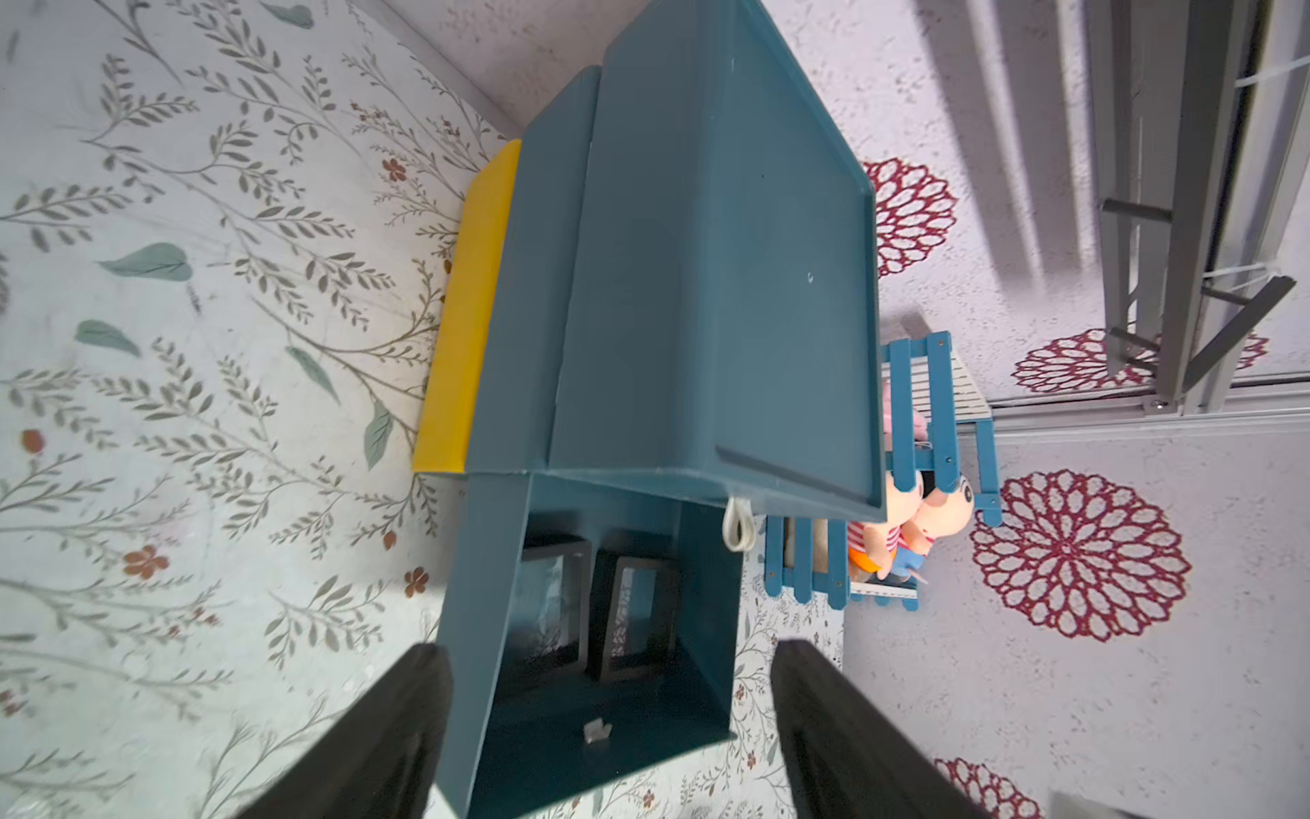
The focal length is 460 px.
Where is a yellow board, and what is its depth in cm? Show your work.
Location: (475, 271)
Endpoints: (438, 471), (491, 161)
Size in the image = √((491 − 438)² + (471 − 161)²) = 314 px
Real size ≈ 19.3 cm
Depth = focal length × real size ÷ size in the image = 460 × 19.3 ÷ 314 = 28.3 cm
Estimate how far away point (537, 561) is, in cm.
25.3
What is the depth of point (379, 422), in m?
0.283
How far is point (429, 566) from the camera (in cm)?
29.5
